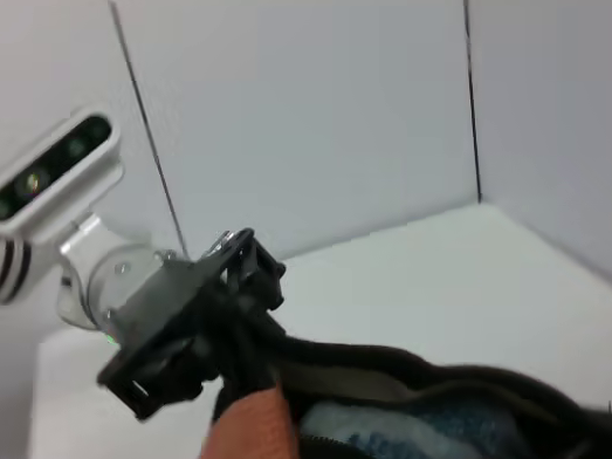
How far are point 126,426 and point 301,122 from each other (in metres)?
0.387

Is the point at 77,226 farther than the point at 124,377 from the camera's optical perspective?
Yes

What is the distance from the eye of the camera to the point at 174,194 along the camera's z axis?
0.840 meters

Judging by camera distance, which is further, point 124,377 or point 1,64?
point 1,64

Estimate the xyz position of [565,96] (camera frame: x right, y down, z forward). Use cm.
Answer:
(26.3, -13.5, 70.7)

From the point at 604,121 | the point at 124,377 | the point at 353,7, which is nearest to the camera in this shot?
the point at 124,377

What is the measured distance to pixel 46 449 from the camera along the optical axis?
2.206 ft

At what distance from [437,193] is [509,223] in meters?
0.104

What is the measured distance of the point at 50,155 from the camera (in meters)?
0.366

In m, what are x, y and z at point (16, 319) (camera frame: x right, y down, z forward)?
(-0.330, 0.102, 0.839)

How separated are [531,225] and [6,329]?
630 mm

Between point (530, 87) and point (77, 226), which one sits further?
point (530, 87)

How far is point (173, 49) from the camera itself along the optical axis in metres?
0.770

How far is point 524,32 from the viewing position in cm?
74.3

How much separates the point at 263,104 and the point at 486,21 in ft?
0.905

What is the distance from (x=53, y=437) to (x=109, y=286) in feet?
1.296

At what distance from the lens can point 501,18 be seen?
30.73 inches

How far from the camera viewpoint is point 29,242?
0.381 m

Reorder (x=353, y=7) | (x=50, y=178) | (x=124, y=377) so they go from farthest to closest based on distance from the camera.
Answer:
1. (x=353, y=7)
2. (x=50, y=178)
3. (x=124, y=377)

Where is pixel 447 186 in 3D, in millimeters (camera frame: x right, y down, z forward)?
(189, -57, 936)

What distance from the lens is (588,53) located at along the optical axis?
2.142ft

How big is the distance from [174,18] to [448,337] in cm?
43.7

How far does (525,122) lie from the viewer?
0.794m
